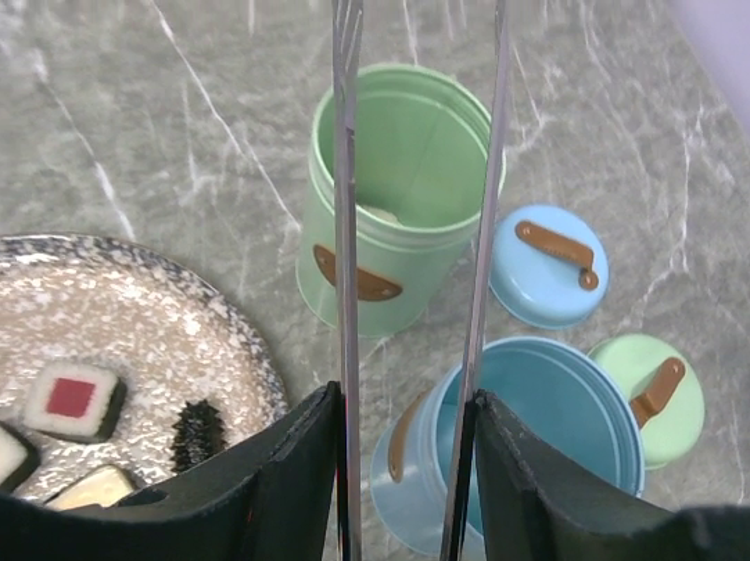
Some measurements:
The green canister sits 23.3 cm from the gripper's fingertips.
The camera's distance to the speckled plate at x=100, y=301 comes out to 35.3 cm.
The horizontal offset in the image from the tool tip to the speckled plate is 21.2 cm left.
